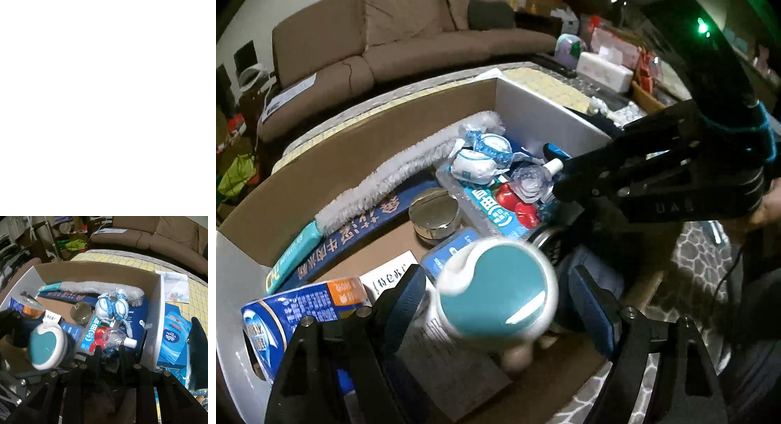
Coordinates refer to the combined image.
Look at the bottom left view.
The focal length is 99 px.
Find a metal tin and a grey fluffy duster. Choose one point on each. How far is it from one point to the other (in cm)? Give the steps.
Metal tin: pixel (80, 312), depth ~ 19.8 cm
Grey fluffy duster: pixel (102, 288), depth ~ 20.7 cm
Offset in the image plane ~ 7.1 cm
Depth offset = 20.7 - 19.8 = 0.9 cm
Straight-line distance = sqrt(offset in the image plane**2 + depth offset**2) = sqrt(7.1**2 + 0.9**2) = 7.2 cm
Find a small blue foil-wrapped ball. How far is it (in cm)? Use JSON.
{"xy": [110, 354], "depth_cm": 13.2}
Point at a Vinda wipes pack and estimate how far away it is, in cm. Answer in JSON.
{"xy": [172, 337], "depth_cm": 15.0}
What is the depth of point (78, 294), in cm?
24.9
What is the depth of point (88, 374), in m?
0.074
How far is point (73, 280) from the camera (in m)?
0.243
